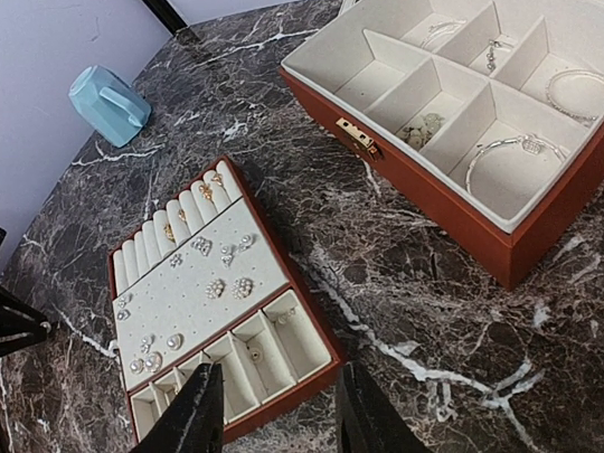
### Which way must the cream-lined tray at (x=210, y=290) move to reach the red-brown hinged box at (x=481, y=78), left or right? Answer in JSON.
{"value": "right"}

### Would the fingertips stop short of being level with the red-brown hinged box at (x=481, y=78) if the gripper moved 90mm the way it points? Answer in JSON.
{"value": true}

